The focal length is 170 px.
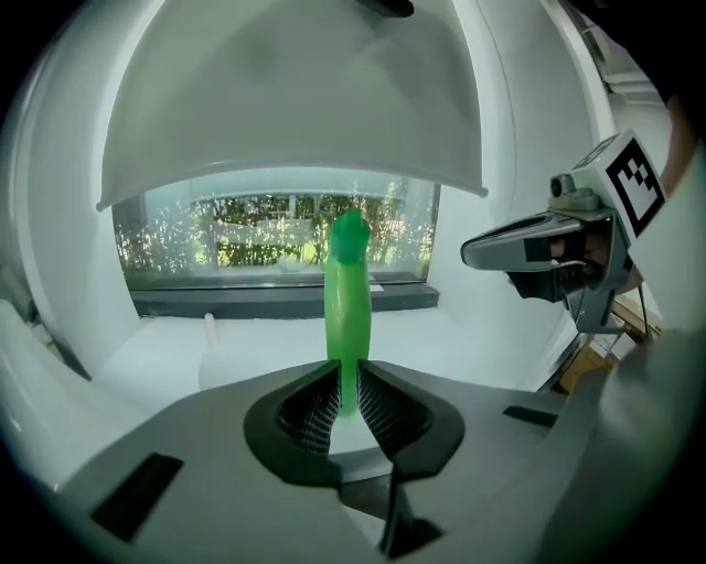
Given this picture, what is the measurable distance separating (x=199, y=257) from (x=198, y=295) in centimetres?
14.6

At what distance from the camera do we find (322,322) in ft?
1.240

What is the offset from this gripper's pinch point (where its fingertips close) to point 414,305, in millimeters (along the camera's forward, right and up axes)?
(328, 158, -14)

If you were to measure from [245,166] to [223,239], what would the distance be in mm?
335

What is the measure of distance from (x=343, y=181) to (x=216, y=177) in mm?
363

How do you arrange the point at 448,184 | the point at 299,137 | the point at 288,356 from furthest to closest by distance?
the point at 288,356
the point at 448,184
the point at 299,137

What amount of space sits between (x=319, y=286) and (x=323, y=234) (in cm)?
14.9

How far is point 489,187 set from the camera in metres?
0.263

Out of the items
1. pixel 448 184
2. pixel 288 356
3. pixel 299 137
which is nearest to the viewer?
pixel 299 137

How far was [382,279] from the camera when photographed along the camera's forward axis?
0.501m

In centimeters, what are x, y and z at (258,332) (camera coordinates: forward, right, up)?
(32.4, -20.4, -11.0)

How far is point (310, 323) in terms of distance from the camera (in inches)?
14.57

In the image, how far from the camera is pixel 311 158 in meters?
0.186

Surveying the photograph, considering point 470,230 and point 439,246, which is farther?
point 439,246

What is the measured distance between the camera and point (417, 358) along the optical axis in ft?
0.967

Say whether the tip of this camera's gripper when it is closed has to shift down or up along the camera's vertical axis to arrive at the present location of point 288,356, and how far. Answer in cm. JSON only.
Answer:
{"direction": "down", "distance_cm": 8.5}

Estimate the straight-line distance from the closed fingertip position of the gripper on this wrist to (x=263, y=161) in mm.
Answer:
252

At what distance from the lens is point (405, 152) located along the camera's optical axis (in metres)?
0.206

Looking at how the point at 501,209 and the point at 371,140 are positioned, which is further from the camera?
the point at 501,209

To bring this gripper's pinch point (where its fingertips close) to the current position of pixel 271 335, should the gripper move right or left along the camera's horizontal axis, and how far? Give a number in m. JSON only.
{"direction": "left", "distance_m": 0.179}

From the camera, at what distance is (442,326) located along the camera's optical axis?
376 mm

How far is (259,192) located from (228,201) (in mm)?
96

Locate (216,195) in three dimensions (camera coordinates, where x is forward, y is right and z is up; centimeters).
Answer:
(36.1, -38.5, 24.2)

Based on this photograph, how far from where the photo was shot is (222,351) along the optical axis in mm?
262

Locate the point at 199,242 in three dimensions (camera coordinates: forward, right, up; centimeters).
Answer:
(39.2, -46.7, 11.6)

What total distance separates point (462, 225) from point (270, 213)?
0.497 m

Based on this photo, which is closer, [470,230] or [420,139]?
[420,139]
